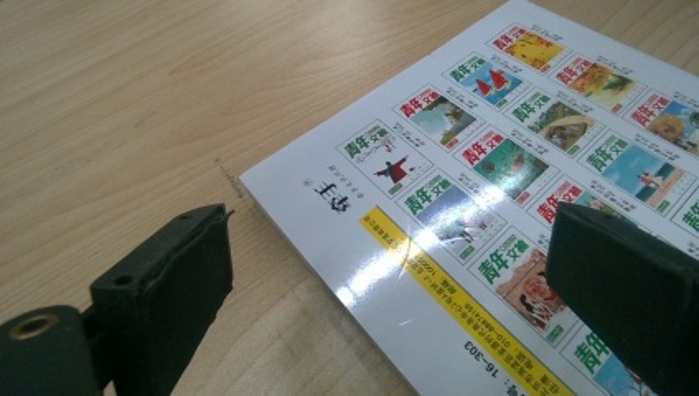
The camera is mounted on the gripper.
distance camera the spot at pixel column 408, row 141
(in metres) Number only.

0.155

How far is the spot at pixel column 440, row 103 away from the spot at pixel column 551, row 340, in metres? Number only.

0.105

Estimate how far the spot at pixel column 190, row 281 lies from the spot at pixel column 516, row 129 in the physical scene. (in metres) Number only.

0.140

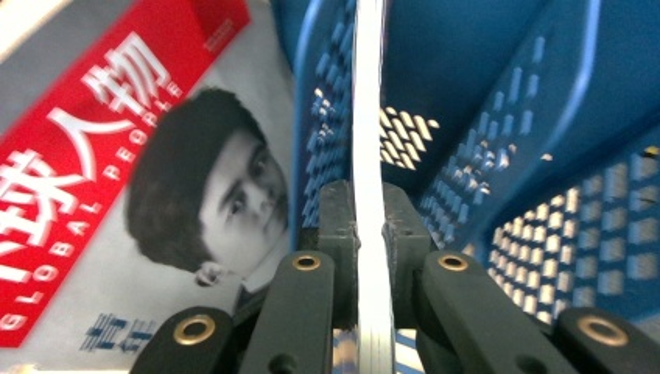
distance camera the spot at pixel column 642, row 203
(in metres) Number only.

0.168

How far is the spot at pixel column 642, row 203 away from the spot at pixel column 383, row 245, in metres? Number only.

0.168

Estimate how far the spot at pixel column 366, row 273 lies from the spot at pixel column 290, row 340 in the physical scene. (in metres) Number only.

0.030

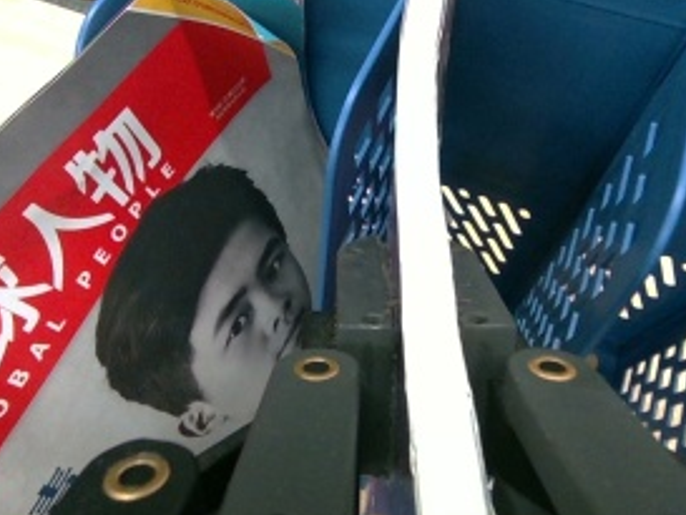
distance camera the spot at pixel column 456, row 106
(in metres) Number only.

0.230

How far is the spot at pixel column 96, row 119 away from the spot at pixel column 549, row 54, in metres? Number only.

0.152

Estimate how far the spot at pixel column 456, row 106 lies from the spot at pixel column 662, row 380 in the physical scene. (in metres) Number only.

0.193

